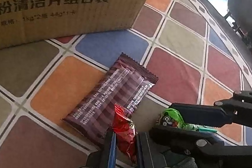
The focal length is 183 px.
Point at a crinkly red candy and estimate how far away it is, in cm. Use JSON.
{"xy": [125, 133], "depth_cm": 12.3}
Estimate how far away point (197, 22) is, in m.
0.28
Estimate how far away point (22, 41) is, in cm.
15.7
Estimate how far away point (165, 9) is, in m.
0.27
